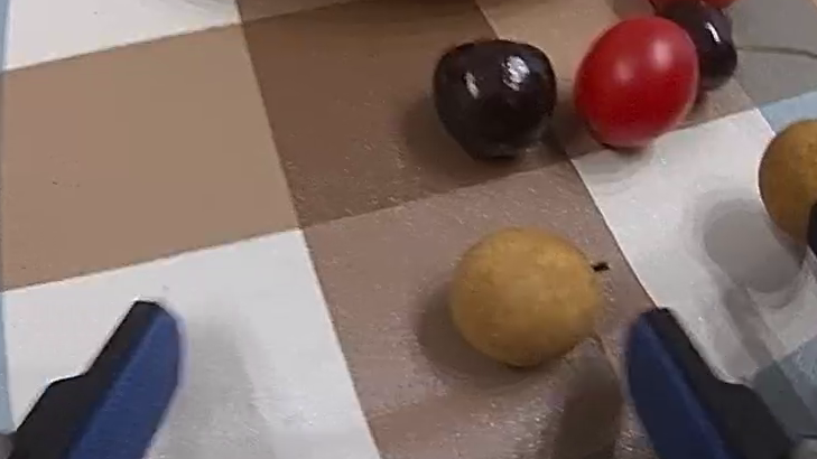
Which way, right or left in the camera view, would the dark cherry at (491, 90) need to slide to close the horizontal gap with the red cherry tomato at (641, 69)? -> right
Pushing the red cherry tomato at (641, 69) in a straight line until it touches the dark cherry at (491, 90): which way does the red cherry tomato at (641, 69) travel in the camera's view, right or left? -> left
